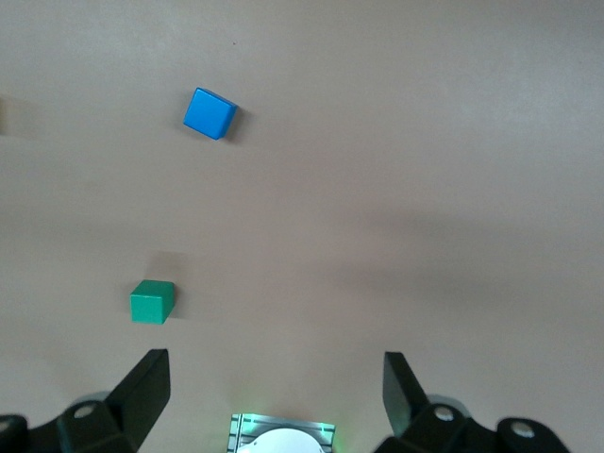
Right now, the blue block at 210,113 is 0.381 m from the gripper tips.
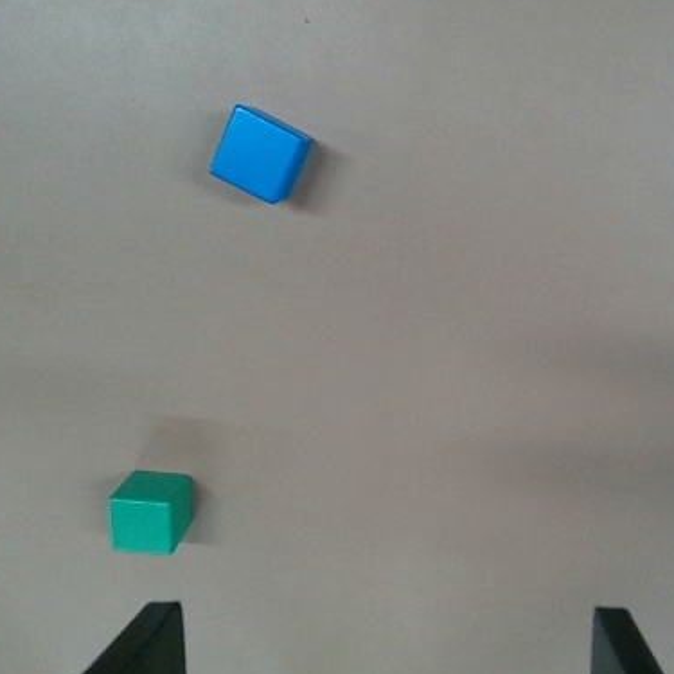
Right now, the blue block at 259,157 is 0.382 m from the gripper tips.
